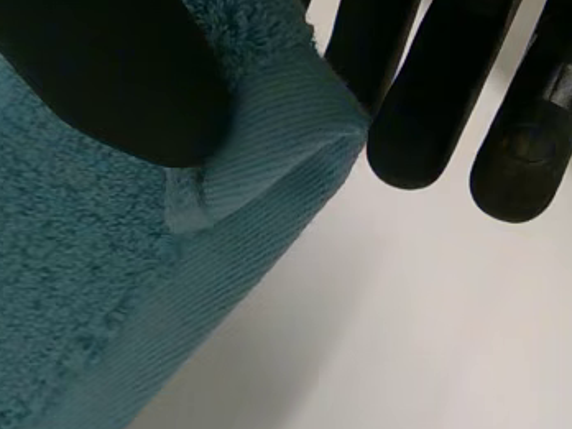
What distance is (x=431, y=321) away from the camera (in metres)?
0.343

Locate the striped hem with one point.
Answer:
[270,165]

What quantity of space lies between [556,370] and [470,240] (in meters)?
0.096

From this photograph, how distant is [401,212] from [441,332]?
0.076 meters

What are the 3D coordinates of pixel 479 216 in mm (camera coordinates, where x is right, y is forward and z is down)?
(133, 442, 1)

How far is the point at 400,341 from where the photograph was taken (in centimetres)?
31.9

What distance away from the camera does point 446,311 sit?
0.356 m

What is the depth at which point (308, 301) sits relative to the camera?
29.5 cm

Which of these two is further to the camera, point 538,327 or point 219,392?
point 538,327

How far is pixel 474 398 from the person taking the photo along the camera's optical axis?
1.083ft

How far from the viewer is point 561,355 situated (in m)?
0.412

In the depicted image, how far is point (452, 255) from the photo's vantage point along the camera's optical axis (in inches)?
15.38

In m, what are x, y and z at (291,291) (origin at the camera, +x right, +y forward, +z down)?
(0.003, 0.293, 0.035)

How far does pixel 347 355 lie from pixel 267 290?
0.156 feet

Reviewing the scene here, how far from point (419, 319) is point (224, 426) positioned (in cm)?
13.7

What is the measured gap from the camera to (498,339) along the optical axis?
1.228 feet
